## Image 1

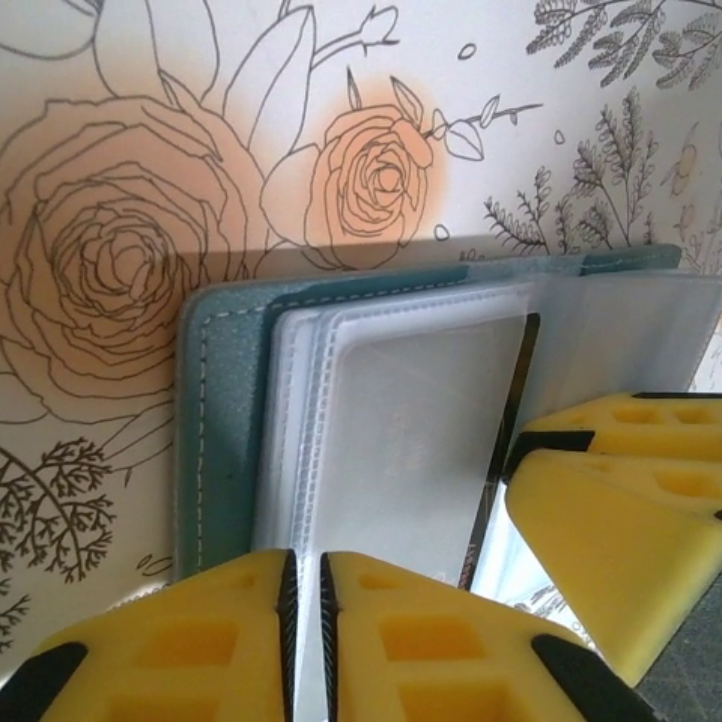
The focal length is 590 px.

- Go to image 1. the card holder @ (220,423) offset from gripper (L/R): Left by 1.3 cm
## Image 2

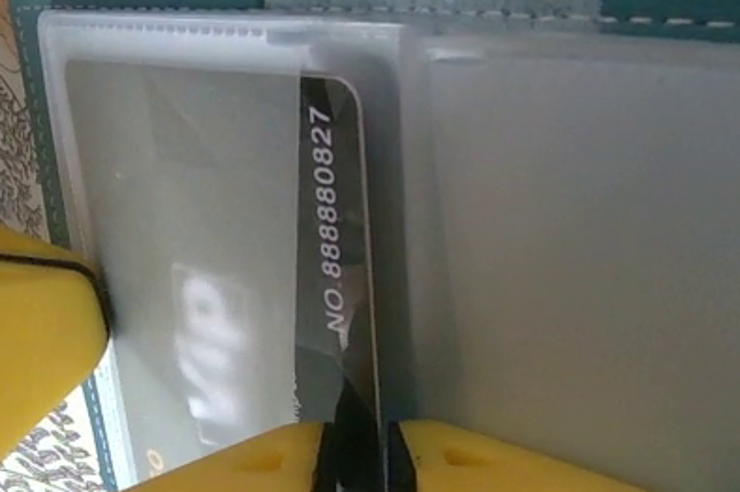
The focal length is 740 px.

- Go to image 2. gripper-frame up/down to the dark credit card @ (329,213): Up by 3.3 cm
